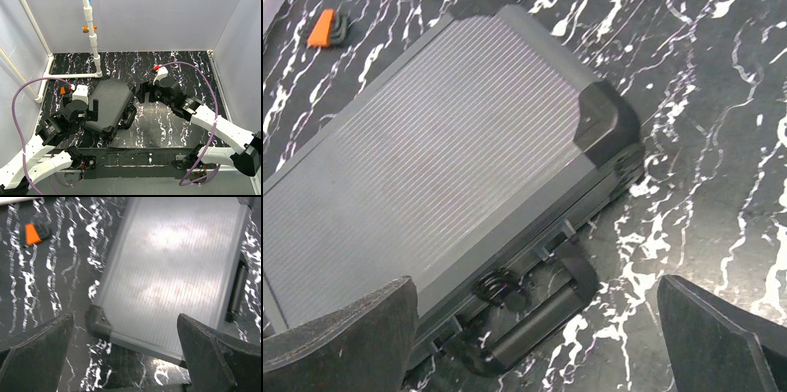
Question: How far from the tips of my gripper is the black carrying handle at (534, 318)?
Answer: 0.220m

